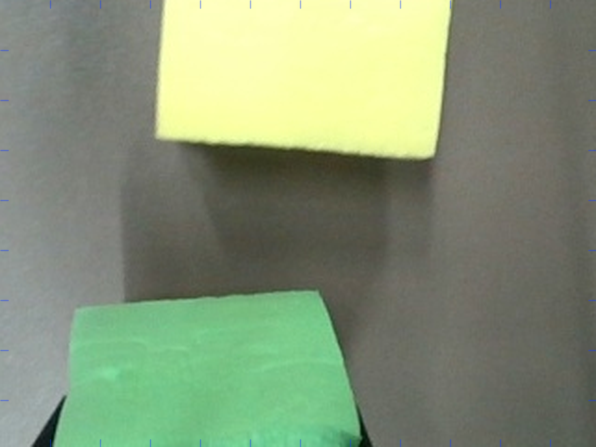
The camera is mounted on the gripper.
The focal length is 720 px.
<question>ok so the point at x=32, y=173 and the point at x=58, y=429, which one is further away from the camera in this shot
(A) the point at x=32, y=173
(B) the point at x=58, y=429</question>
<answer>(A) the point at x=32, y=173</answer>
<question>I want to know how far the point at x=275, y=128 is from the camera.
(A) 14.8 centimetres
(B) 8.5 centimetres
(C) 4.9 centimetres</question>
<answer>(A) 14.8 centimetres</answer>
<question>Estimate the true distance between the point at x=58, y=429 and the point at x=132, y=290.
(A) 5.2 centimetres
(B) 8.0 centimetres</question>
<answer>(B) 8.0 centimetres</answer>
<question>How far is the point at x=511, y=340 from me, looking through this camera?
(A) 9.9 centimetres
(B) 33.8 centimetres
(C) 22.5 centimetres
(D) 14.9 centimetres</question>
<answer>(C) 22.5 centimetres</answer>
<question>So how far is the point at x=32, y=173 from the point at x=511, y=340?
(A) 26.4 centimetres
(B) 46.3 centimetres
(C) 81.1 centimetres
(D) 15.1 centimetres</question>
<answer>(D) 15.1 centimetres</answer>
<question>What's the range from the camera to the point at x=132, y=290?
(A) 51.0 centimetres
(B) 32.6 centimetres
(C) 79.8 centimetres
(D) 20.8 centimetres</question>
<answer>(D) 20.8 centimetres</answer>
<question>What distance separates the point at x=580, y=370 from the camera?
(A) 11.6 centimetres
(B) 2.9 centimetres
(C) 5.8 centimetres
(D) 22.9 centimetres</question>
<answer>(D) 22.9 centimetres</answer>
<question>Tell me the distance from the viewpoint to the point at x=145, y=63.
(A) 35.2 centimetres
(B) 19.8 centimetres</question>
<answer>(B) 19.8 centimetres</answer>
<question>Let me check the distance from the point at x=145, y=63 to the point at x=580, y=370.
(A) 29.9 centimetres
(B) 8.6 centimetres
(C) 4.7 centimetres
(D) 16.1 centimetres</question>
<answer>(D) 16.1 centimetres</answer>
